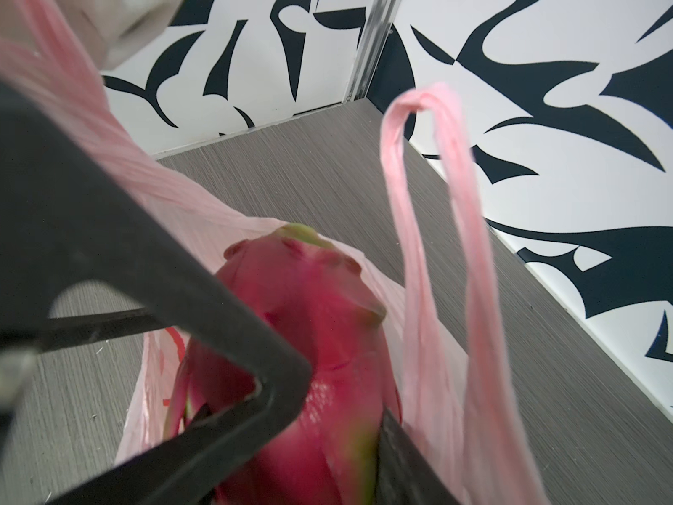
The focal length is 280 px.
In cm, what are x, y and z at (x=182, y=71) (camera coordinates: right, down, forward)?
(-22.4, -24.7, 38.3)

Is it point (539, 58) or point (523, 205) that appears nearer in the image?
point (539, 58)

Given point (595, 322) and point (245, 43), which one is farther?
point (595, 322)

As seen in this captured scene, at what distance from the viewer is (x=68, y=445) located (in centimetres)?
21.4

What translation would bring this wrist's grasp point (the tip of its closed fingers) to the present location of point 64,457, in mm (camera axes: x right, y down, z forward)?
(-221, 117, 118)

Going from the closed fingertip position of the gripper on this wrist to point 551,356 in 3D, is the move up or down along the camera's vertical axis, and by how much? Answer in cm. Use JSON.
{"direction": "down", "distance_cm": 7.2}

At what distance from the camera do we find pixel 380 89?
591 mm

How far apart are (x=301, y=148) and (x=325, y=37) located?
0.194 meters

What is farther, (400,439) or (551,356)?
(551,356)

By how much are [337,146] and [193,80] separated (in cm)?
24.4

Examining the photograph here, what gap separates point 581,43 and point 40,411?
0.670m

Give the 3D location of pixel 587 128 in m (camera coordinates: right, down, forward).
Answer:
(0.298, -0.141, 0.397)

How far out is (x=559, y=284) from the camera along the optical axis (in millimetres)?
478

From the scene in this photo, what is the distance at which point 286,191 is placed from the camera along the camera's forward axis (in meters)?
0.414

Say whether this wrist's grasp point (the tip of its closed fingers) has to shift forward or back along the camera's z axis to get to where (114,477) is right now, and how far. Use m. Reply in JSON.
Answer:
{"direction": "back", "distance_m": 0.046}

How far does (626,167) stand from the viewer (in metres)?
0.386

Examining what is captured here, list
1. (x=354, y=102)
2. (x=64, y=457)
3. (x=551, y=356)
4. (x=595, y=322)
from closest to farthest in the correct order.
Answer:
(x=64, y=457) → (x=551, y=356) → (x=595, y=322) → (x=354, y=102)

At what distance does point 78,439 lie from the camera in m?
0.218

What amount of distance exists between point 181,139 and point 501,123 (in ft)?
1.658

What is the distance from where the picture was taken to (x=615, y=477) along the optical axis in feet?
1.154

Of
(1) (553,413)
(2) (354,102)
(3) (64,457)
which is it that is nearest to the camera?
(3) (64,457)

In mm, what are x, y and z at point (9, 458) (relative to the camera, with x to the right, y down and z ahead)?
(-278, 165, 198)

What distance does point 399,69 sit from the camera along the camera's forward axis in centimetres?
54.5

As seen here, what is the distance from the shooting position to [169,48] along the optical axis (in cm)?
35.3

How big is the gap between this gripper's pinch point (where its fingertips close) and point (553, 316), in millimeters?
461

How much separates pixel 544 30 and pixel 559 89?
68 millimetres

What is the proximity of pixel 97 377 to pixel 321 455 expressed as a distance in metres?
0.296
